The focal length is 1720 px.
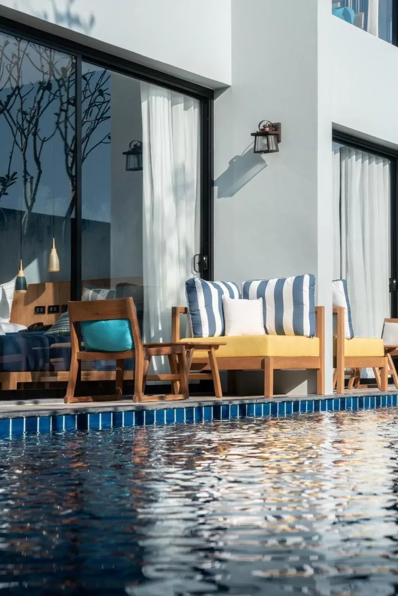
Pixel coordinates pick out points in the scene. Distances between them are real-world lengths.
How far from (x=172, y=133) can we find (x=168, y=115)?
14cm

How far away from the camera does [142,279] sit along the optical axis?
12804 millimetres

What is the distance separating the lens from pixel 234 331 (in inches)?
497

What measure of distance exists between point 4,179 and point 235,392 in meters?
3.82

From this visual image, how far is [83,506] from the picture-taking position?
12.9ft

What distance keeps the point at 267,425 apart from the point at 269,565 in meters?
6.36

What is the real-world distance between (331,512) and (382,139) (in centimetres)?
1315

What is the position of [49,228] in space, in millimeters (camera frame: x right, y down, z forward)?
(-955, -444, 10973)

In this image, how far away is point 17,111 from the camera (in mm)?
10734

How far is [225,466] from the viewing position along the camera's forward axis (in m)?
5.38

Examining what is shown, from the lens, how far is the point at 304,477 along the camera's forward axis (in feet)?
16.0

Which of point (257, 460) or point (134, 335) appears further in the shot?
point (134, 335)

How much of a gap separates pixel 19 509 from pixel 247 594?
155cm

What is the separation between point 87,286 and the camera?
11.8 m

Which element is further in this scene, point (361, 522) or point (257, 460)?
point (257, 460)

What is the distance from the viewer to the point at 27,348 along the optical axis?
10665 mm

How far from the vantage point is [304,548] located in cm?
298

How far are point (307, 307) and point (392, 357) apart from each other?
538 cm

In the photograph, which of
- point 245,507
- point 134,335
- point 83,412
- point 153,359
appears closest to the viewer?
point 245,507

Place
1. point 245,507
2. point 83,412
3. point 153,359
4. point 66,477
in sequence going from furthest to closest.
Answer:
point 153,359 → point 83,412 → point 66,477 → point 245,507

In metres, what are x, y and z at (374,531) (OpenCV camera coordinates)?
(0.34, 0.45, 3.30)

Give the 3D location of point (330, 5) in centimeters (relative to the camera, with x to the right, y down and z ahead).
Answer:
(104, -232, 1367)

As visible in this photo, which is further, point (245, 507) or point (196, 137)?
point (196, 137)
